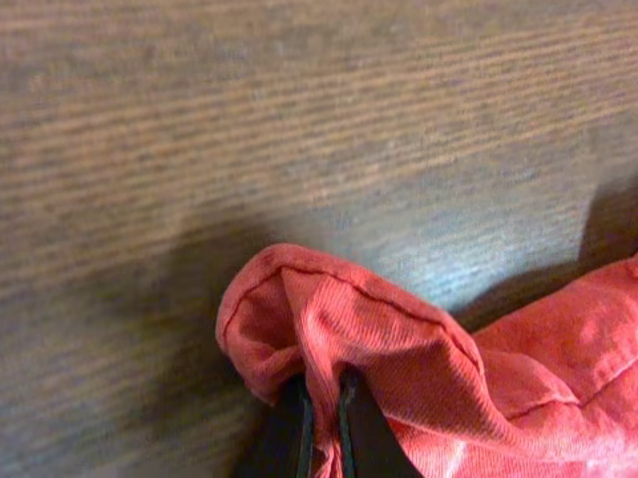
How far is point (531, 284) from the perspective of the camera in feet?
0.428

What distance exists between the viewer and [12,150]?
3.15 inches

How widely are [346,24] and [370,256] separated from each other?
0.056m

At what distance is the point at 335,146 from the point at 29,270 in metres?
0.068

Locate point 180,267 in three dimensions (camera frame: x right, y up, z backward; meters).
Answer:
(-0.029, -0.006, -0.092)

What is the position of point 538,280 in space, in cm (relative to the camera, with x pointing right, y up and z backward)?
(6.8, -1.3, -13.2)

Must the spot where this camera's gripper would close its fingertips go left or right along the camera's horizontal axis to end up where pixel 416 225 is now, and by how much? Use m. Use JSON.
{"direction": "right", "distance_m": 0.024}

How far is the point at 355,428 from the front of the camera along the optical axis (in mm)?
68

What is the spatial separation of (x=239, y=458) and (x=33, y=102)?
0.086m

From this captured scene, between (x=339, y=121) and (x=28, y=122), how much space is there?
6.3 cm

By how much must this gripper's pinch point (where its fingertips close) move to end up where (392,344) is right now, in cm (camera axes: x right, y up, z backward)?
(1.4, 1.1, 0.3)

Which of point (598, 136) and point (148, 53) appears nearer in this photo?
point (148, 53)

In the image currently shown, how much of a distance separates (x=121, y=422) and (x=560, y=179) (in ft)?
0.446

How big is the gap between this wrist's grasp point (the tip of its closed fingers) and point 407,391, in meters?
0.018

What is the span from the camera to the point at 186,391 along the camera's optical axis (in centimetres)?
9.5

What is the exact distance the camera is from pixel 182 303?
93 mm

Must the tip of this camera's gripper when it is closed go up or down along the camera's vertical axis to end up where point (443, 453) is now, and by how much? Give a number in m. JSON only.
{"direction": "down", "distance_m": 0.019}

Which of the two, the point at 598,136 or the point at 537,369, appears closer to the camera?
the point at 537,369

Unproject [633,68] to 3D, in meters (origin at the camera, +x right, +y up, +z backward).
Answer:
(0.106, 0.057, -0.140)

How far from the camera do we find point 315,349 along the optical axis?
0.088 m

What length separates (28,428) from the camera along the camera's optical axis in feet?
0.277

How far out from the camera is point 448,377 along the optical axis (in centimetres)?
9.4

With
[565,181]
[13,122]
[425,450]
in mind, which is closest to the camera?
[13,122]

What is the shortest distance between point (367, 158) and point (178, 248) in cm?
4.9

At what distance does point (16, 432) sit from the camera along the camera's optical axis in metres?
0.084

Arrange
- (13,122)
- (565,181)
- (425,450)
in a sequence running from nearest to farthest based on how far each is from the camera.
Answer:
(13,122), (425,450), (565,181)

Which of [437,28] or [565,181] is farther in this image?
[565,181]
